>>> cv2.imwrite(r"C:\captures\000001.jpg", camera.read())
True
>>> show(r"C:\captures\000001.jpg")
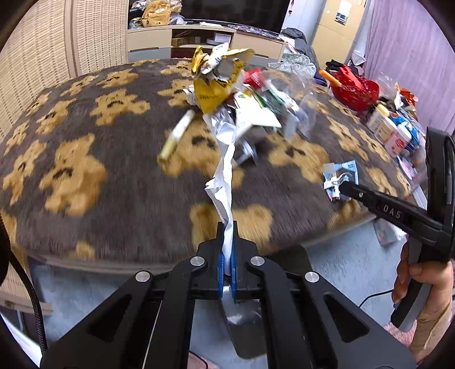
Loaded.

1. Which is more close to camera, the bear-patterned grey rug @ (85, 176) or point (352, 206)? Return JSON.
{"answer": "bear-patterned grey rug @ (85, 176)"}
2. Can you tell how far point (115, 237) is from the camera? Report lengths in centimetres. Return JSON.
{"answer_cm": 12.9}
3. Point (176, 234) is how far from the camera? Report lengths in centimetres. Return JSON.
{"answer_cm": 14.4}
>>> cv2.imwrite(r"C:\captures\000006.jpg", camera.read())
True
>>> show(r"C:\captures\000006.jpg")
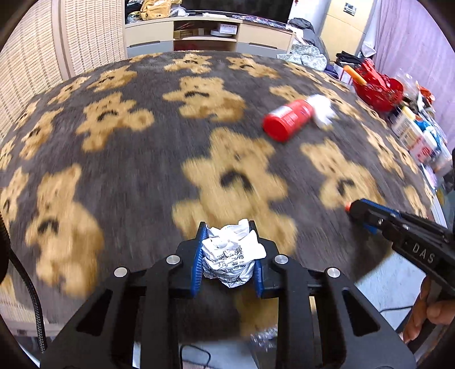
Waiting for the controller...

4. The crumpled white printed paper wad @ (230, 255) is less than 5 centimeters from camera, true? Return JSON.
{"answer": false}
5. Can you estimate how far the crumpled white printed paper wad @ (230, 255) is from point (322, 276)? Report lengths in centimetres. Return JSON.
{"answer_cm": 5.0}
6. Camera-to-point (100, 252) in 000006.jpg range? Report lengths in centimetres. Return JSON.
{"answer_cm": 10.0}
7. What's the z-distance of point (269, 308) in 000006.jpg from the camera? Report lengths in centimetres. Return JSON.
{"answer_cm": 9.7}
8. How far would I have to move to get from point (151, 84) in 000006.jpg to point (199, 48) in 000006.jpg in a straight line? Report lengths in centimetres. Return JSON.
{"answer_cm": 135.4}
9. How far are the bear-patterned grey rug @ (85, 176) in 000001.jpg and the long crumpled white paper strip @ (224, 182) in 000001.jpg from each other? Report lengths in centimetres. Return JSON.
{"answer_cm": 16.8}
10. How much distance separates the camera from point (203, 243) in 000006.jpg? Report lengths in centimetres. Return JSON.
{"answer_cm": 9.5}
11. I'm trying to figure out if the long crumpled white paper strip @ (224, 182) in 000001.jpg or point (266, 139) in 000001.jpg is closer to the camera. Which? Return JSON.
{"answer": "long crumpled white paper strip @ (224, 182) in 000001.jpg"}
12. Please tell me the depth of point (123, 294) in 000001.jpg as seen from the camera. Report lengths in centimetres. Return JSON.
{"answer_cm": 5.1}
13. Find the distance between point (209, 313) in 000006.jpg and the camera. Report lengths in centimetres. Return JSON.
{"answer_cm": 9.2}
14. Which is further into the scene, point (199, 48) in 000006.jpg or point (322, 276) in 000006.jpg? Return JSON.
{"answer": "point (199, 48) in 000006.jpg"}
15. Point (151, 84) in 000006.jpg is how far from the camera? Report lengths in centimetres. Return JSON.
{"answer_cm": 23.4}
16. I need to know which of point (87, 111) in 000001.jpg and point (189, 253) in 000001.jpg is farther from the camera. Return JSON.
{"answer": "point (87, 111) in 000001.jpg"}
